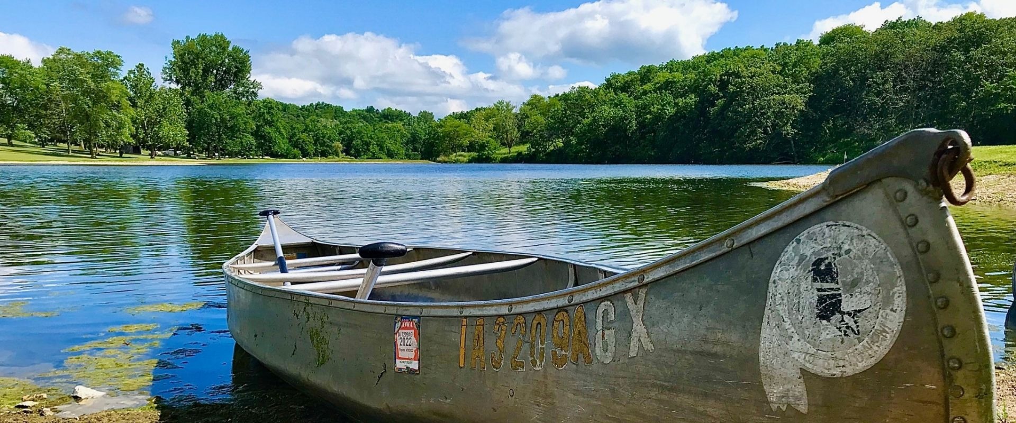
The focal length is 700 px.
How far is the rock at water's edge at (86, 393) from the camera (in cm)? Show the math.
Endpoints: (71, 393), (106, 393)
Physical size ≈ 32.2 cm
Size in the image = 106 − 71 = 35 px
Depth = focal length × physical size ÷ size in the image = 700 × 32.2 ÷ 35 = 644.0 cm
